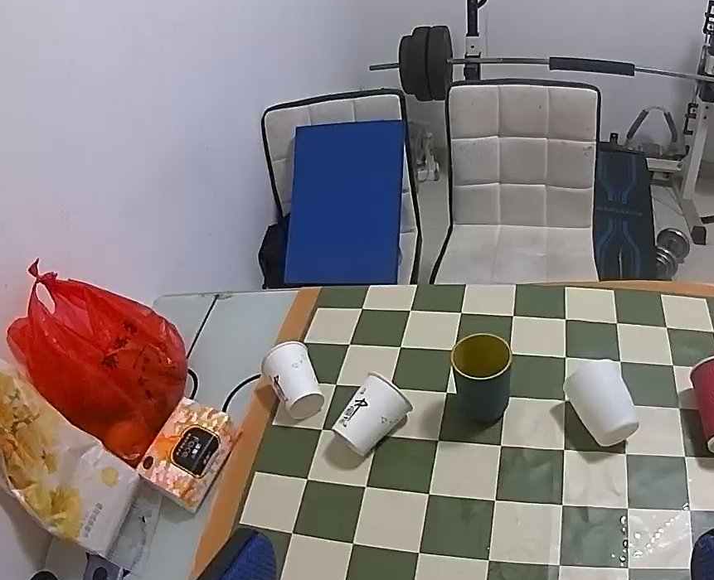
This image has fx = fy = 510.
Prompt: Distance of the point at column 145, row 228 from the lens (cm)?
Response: 94.5

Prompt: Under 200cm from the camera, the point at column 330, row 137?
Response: Yes

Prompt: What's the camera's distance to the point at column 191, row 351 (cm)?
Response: 83.8

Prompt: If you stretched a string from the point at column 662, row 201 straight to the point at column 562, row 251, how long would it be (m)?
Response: 1.177

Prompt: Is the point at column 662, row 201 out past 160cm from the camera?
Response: Yes

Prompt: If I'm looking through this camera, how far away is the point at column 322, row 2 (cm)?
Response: 162.7

